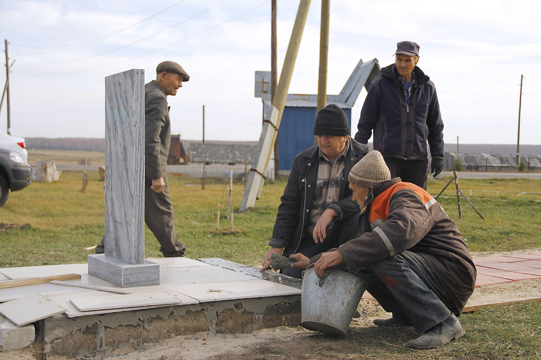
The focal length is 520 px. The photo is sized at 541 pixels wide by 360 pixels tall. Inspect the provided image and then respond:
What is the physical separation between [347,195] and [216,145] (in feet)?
144

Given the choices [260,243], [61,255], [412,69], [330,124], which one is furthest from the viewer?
[260,243]

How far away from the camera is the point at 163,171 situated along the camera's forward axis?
4.62 metres

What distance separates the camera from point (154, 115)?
447 cm

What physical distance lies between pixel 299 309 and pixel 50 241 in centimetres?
463

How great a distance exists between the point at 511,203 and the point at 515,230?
4063 millimetres

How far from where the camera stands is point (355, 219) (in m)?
3.70

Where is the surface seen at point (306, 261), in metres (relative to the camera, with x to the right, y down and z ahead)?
(0.25, 0.56, 3.59)

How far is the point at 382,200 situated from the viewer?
2.91 metres

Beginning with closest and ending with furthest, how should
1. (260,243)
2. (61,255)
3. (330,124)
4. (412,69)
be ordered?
(330,124)
(412,69)
(61,255)
(260,243)

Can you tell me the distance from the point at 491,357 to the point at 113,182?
2510 mm

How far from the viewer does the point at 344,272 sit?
2863mm

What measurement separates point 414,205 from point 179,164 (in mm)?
45794

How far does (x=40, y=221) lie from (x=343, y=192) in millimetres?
6424

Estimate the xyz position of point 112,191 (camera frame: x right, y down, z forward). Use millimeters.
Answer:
(-1078, 78, 3568)

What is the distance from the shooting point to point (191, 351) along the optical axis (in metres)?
2.74

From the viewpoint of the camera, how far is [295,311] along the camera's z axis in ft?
10.8

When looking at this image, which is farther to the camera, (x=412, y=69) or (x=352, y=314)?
(x=412, y=69)

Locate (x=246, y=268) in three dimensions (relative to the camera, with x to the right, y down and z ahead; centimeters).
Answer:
(-19, 70, 408)

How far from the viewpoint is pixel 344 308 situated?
2.84 m

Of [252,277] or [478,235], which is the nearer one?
[252,277]

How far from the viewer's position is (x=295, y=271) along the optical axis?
393 centimetres

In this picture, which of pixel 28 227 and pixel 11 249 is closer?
pixel 11 249
